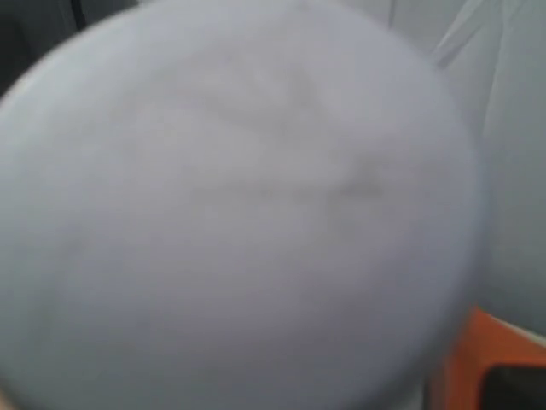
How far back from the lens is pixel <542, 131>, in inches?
18.9 in
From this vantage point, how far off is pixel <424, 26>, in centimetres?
50.8 cm
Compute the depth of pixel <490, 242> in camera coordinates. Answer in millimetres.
573 mm
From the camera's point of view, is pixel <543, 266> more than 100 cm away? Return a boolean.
false
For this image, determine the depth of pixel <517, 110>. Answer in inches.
19.2 in
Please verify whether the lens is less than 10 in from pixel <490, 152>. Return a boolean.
false
